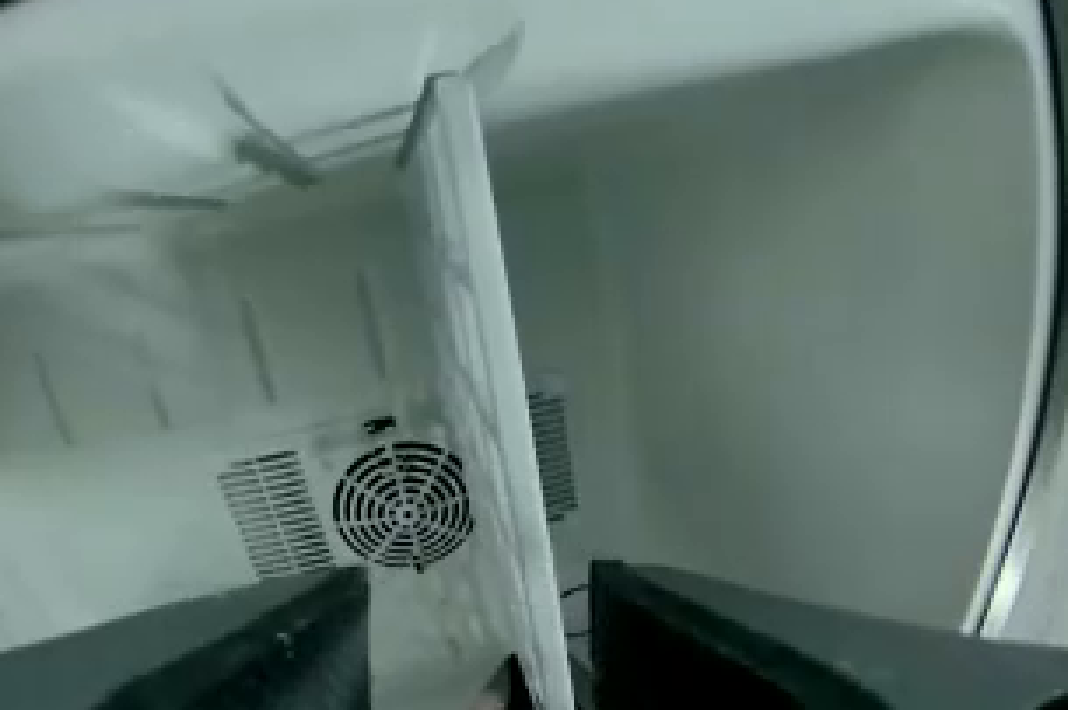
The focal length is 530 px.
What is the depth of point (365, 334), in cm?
26.6
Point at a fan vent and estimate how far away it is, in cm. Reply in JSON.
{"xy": [404, 498], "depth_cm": 28.3}
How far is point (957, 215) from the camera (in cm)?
9.7
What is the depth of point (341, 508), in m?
0.28
